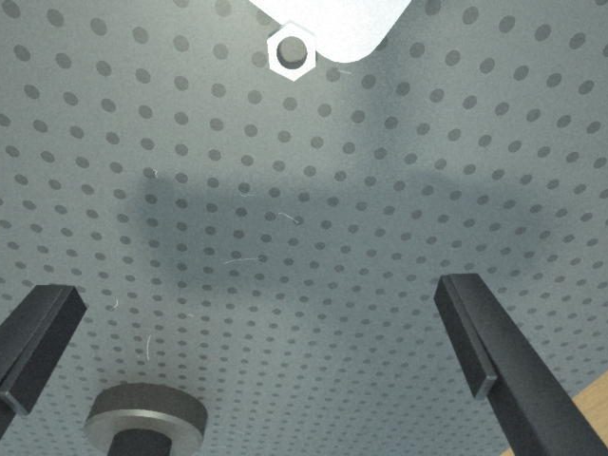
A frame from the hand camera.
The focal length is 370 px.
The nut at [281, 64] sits 13.1 centimeters from the camera.
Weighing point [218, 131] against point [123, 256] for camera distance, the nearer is point [218, 131].
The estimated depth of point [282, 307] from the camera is 22.6 centimeters.
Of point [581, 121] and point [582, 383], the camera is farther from point [582, 383].
